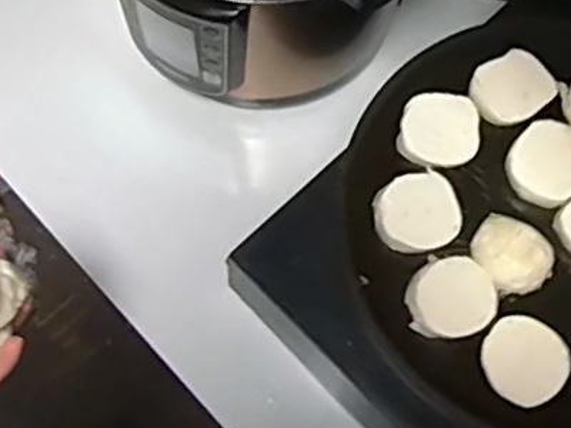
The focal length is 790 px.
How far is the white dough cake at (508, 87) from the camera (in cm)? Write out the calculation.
Edges: (477, 110), (545, 67)
True size ≈ 6.6 cm
Apparent size = √((545 - 477)² + (110 - 67)²) = 80 px
Distance = focal length · true size / apparent size = 790 · 6.6 / 80 = 65.2 cm
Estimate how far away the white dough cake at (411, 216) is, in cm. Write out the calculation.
Edges: (372, 210), (461, 210)
True size ≈ 6.7 cm
Apparent size = 461 - 372 = 89 px
Distance = focal length · true size / apparent size = 790 · 6.7 / 89 = 59.5 cm
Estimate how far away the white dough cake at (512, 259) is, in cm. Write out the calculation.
Edges: (480, 224), (542, 285)
True size ≈ 6.5 cm
Apparent size = √((542 - 480)² + (285 - 224)²) = 87 px
Distance = focal length · true size / apparent size = 790 · 6.5 / 87 = 59.0 cm
